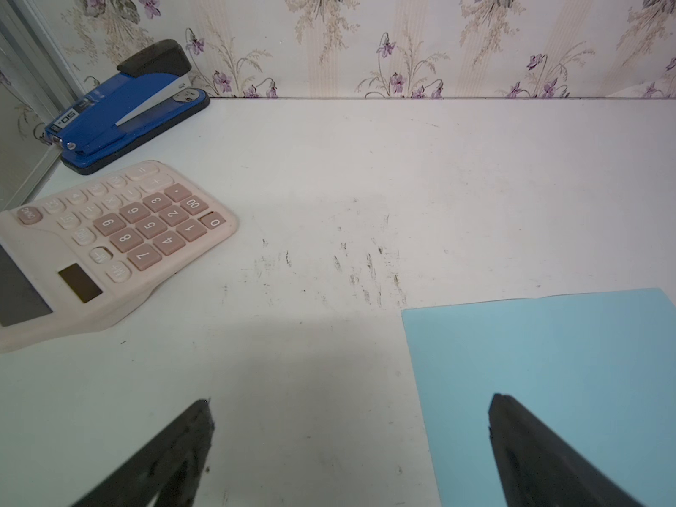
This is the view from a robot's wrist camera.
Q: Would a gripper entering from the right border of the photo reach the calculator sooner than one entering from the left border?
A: no
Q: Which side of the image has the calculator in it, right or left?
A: left
